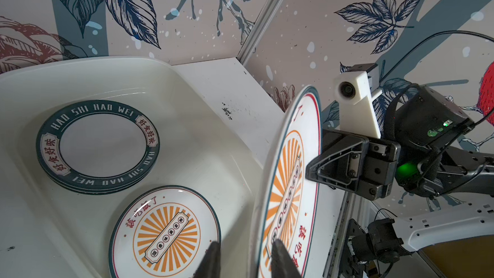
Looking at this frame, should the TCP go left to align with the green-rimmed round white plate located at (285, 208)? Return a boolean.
false
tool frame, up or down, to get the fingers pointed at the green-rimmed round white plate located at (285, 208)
down
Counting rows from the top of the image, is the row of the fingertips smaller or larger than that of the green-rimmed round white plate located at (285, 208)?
larger
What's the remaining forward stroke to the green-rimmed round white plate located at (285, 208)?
46 mm
